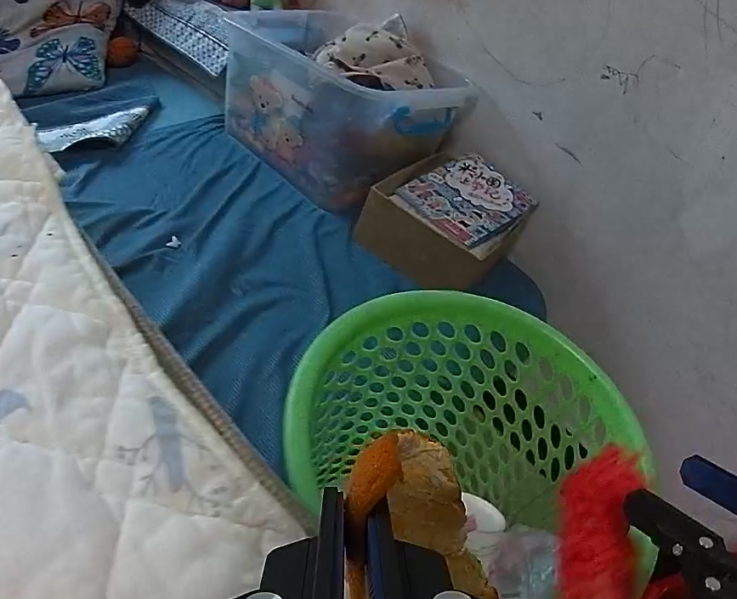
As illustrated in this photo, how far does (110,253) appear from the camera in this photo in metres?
0.702

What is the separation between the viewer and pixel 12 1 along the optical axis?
3.040 ft

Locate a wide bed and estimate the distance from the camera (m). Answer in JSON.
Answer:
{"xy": [212, 271], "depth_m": 0.731}

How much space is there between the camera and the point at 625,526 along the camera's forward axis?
22.2 centimetres

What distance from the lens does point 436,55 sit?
3.171 ft

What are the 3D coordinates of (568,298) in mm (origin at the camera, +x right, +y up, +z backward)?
(377, 9, -944)

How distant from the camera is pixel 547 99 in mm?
846

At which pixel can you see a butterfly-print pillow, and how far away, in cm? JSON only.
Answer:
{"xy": [17, 20], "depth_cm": 95.0}

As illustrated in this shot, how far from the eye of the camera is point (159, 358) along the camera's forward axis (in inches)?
9.78

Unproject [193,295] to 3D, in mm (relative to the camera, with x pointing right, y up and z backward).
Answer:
(-239, 10, -692)

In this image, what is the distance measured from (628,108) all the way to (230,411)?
76.0 cm

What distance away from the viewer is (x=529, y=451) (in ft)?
1.441

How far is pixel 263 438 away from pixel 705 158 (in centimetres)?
76.8

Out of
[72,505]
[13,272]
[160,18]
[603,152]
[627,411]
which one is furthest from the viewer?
[160,18]

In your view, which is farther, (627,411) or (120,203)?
(120,203)

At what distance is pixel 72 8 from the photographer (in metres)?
1.048

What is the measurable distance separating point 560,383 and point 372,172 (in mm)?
569

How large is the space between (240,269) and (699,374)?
78.9 centimetres

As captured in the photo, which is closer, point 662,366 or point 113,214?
point 113,214
